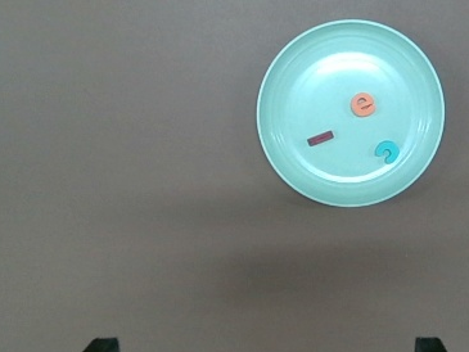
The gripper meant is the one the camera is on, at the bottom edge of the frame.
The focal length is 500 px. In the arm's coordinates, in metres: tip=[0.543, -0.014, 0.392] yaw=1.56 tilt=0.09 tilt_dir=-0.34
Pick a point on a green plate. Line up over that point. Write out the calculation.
Green plate: at (307, 89)
Where the gripper would land: (302, 154)
Error right in the image: about 0.007 m
Error up in the image: about 0.071 m
Image right, in the arm's axes = (cos(yaw), sin(yaw)) = (cos(1.56), sin(1.56)) = (0.011, 1.000)
Image up, in the arm's axes = (-sin(yaw), cos(yaw)) = (-1.000, 0.011)
Move = error right * image right + error up * image up = 0.007 * (0.011, 1.000) + 0.071 * (-1.000, 0.011) = (-0.071, 0.008) m
Target = tip + move = (0.543, -0.014) + (-0.071, 0.008) = (0.472, -0.006) m
Distance to move = sqrt((-0.071)^2 + 0.008^2) = 0.071 m
Lined up to begin with (within 0.02 m)? 0.071 >= 0.02, so no
